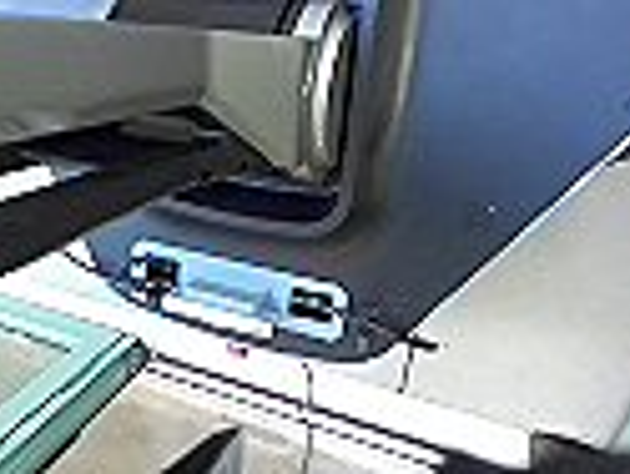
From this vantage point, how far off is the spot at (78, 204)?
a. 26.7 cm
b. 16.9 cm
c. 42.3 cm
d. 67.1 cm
b. 16.9 cm
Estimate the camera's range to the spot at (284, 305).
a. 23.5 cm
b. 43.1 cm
b. 43.1 cm
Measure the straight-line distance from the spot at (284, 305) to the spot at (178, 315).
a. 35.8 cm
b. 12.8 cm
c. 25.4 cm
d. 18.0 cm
b. 12.8 cm
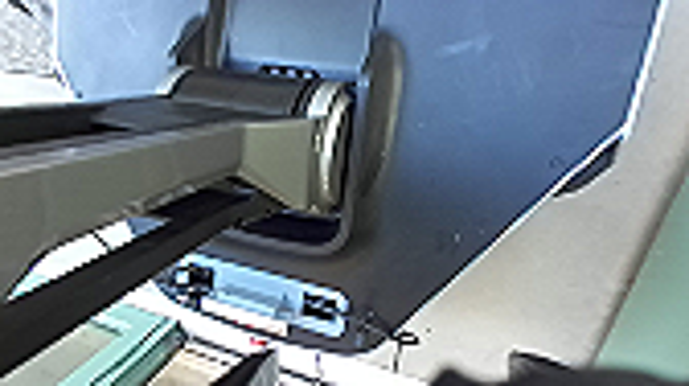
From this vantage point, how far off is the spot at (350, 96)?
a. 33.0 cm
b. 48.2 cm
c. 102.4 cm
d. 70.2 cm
a. 33.0 cm
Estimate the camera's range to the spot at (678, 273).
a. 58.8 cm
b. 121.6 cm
a. 58.8 cm
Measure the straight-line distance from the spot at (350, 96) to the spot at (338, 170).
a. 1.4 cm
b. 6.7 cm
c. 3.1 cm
b. 6.7 cm
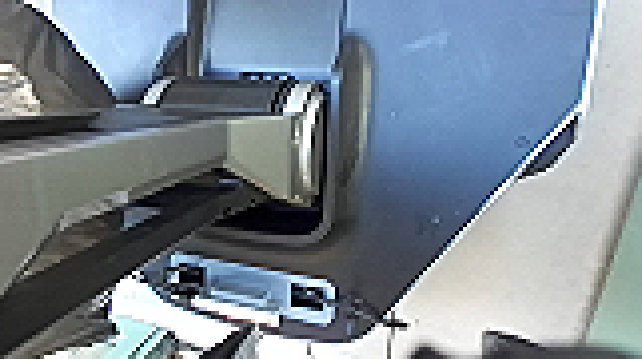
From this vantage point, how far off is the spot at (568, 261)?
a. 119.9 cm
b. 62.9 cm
b. 62.9 cm
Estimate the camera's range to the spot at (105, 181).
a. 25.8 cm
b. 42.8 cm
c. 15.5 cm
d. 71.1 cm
c. 15.5 cm
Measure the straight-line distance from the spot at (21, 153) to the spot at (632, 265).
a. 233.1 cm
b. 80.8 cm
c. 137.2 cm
b. 80.8 cm
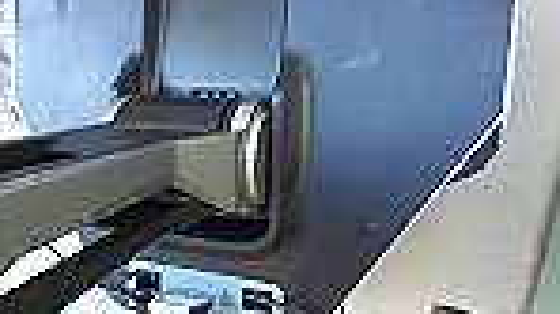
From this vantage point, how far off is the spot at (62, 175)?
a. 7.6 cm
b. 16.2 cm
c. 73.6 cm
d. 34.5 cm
b. 16.2 cm
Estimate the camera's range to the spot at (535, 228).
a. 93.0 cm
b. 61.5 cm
b. 61.5 cm
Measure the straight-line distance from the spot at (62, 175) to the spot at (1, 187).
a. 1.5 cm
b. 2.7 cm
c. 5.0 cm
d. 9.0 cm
b. 2.7 cm
